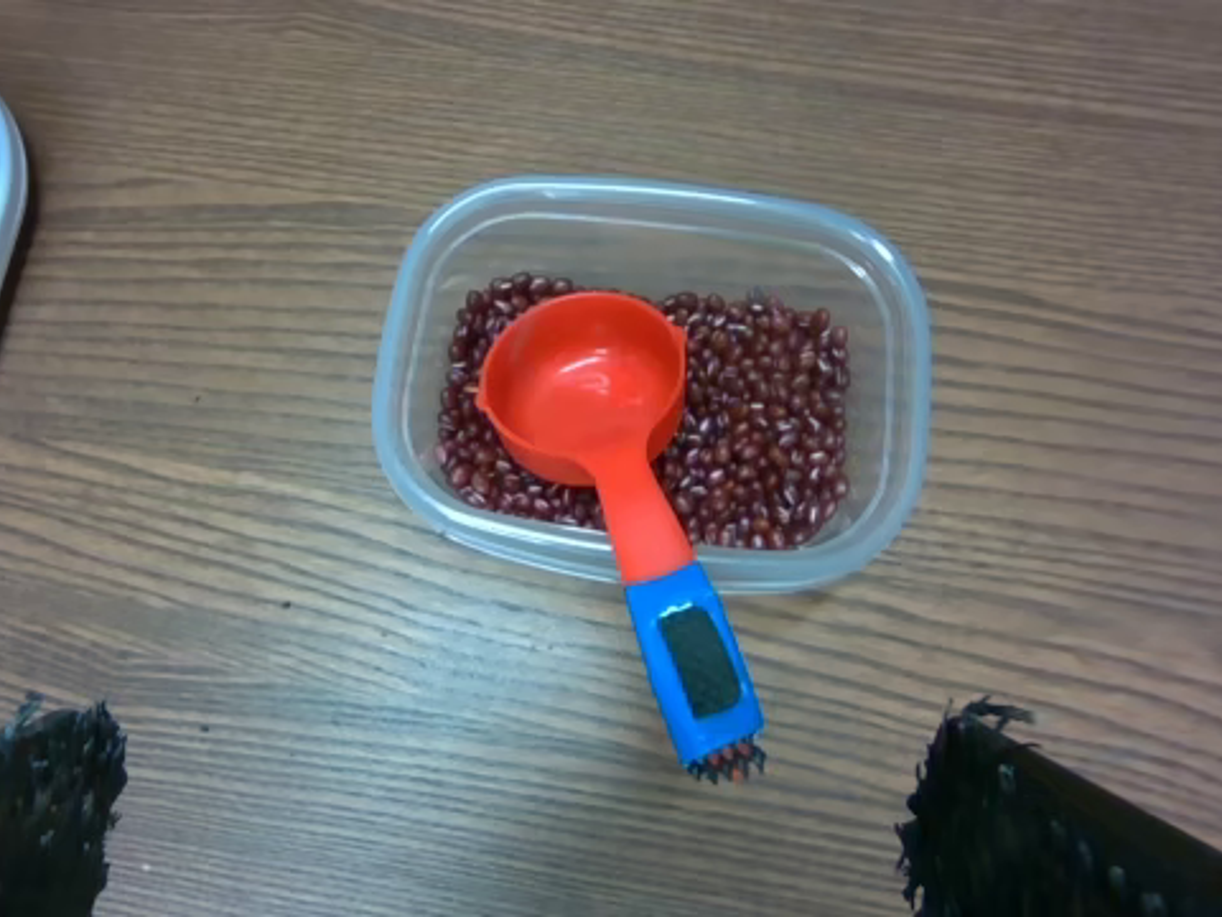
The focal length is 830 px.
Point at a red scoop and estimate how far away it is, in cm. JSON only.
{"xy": [581, 378], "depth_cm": 28.2}
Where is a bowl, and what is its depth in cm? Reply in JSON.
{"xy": [655, 240], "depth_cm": 26.8}
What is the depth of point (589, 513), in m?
0.258
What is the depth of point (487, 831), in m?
0.281
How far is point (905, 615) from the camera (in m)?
0.289
